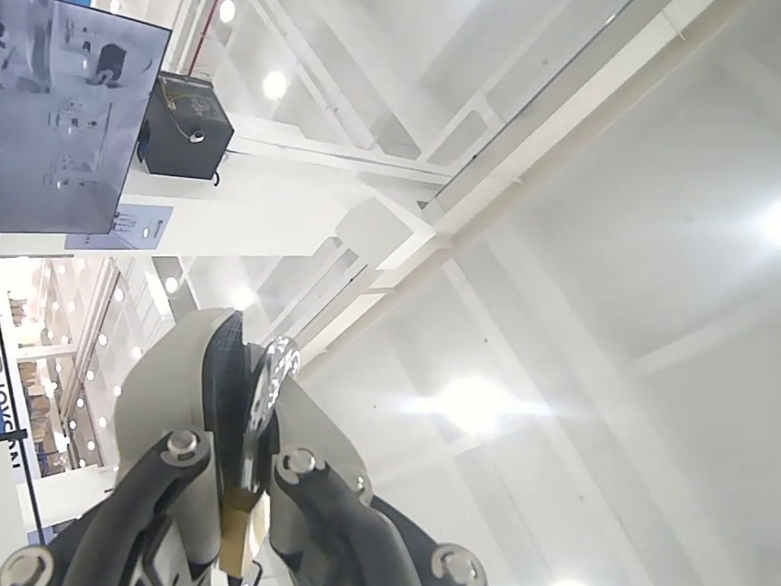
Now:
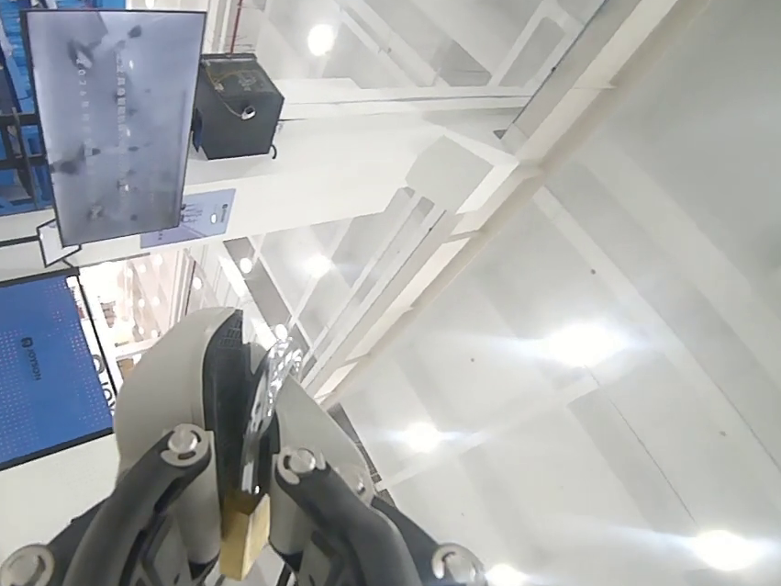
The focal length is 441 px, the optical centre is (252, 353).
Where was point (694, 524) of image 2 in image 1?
[552, 580]
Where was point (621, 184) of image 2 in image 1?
[518, 267]
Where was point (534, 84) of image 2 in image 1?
[456, 167]
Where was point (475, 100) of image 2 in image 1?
[405, 171]
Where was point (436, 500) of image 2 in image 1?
hidden
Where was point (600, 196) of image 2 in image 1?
[499, 275]
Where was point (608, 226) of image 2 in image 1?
[502, 302]
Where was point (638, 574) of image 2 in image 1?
out of view
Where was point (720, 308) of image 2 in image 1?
[588, 387]
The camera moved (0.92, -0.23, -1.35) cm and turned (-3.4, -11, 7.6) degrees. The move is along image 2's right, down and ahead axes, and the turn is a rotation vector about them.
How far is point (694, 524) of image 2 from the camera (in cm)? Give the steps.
Match in image 1: (552, 580)
Lens distortion: too large to triangulate
Depth ≈ 279.3 cm
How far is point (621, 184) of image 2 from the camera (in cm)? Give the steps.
Match in image 1: (518, 267)
Lens distortion: too large to triangulate
Depth ≈ 279.2 cm
